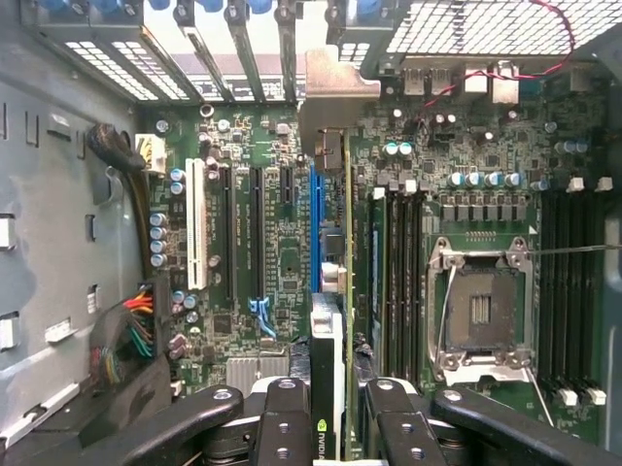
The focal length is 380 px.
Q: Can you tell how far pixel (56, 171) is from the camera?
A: 6.9 inches.
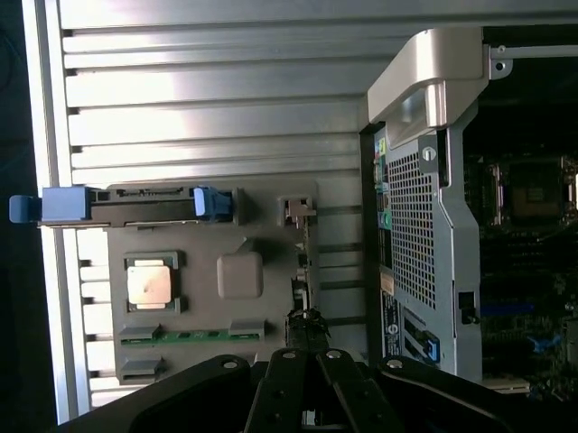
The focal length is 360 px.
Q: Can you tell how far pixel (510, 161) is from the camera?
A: 14.3 inches.
